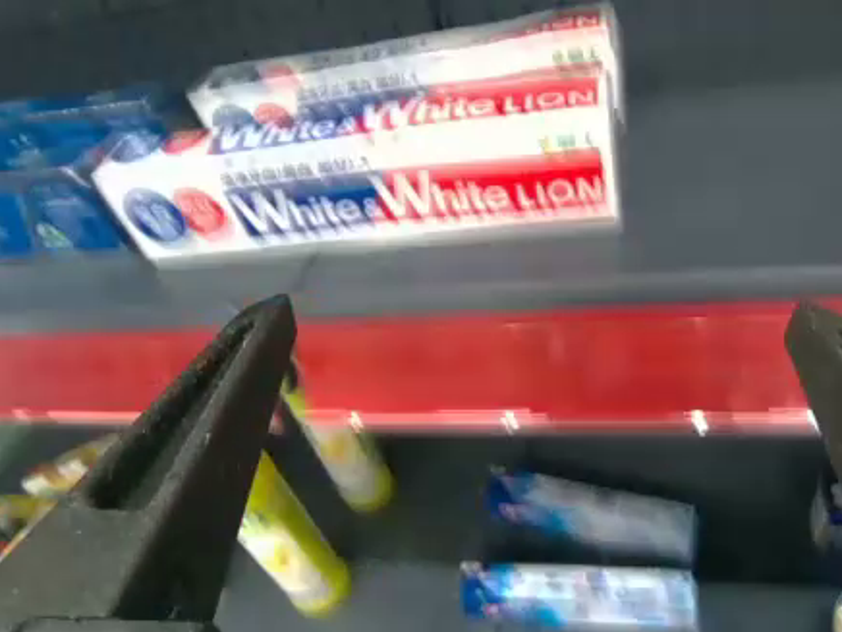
As far as I can tell, the toothpaste box located at (476, 157) is 22 centimetres from the camera.
The estimated width of the toothpaste box located at (476, 157) is 5 centimetres.
